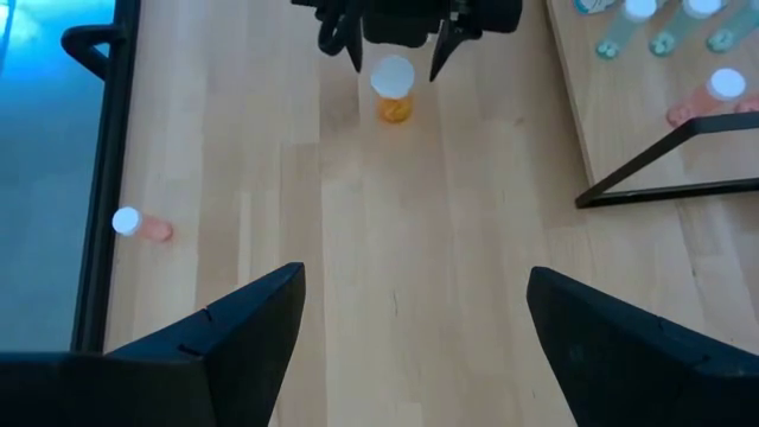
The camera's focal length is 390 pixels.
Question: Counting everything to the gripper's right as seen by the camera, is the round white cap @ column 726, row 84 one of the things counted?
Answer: yes

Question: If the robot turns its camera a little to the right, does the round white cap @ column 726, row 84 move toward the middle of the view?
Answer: yes

